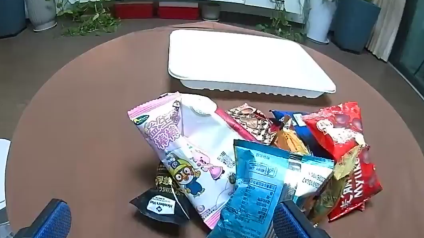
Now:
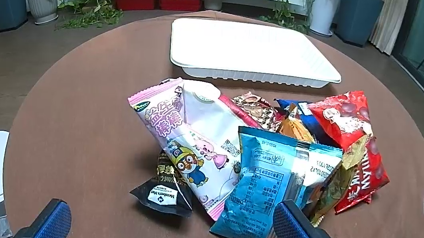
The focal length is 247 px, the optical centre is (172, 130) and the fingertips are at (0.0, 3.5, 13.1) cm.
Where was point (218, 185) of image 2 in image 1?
[214, 196]
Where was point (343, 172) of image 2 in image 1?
[335, 182]
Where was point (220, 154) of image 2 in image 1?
[216, 166]
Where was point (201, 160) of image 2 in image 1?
[197, 171]
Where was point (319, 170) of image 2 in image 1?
[310, 181]
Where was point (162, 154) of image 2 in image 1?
[161, 165]
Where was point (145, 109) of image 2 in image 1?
[144, 122]
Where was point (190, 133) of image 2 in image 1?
[187, 145]
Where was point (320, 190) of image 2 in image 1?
[313, 199]
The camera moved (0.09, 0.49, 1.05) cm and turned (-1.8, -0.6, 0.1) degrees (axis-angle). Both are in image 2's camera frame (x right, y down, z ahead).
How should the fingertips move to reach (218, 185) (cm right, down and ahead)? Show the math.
Match in image 1: (214, 196)
Lens distortion: small
Without the rotation = (214, 196) rotated by (1.8, 0.6, -0.1) degrees = (216, 188)
Disparity in y = 188 - 185 = 3 px, too small to triangulate
Depth by eye ~ 23.0 cm
Right of the camera ~ 4.4 cm
Down from the camera ~ 5.3 cm
From the fingertips = (right, down, depth) - fingertips = (4.4, 5.3, 23.0) - (0.0, 3.5, 13.1) = (4.4, 1.8, 9.9) cm
Would closing now pinch that exact spot? no
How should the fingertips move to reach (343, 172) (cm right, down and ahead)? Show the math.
Match in image 1: (335, 182)
Lens distortion: too large to triangulate
Depth by eye ~ 18.7 cm
Right of the camera ~ 15.9 cm
Down from the camera ~ 4.0 cm
From the fingertips = (right, down, depth) - fingertips = (15.9, 4.0, 18.7) - (0.0, 3.5, 13.1) = (15.9, 0.5, 5.6) cm
Would closing now pinch that exact spot? no
